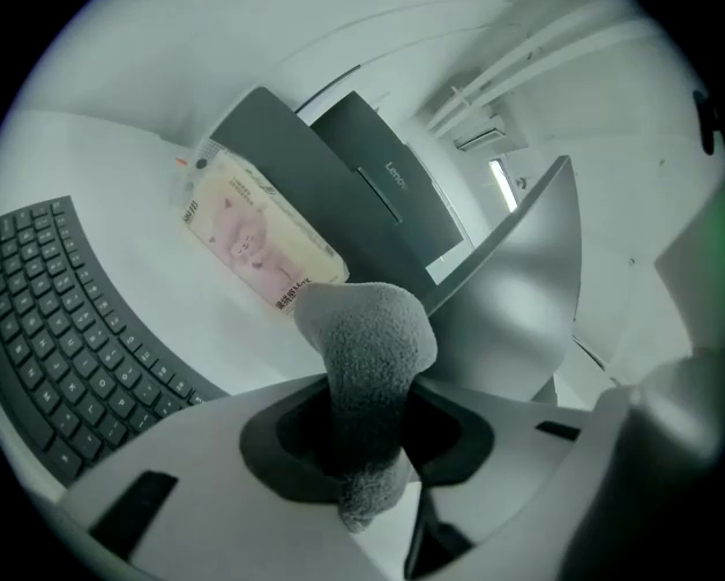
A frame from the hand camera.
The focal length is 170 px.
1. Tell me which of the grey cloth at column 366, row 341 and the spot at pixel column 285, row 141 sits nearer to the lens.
The grey cloth at column 366, row 341 is closest.
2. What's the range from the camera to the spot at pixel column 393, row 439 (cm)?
Around 6.9 cm.
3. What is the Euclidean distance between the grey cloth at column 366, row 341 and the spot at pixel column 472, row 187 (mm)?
Close to 3388 mm.
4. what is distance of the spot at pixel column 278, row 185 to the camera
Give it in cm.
27.9 cm or so.
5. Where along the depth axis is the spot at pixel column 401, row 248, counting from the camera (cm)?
Roughly 35.8 cm.
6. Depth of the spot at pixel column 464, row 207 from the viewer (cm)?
248.5 cm or so.
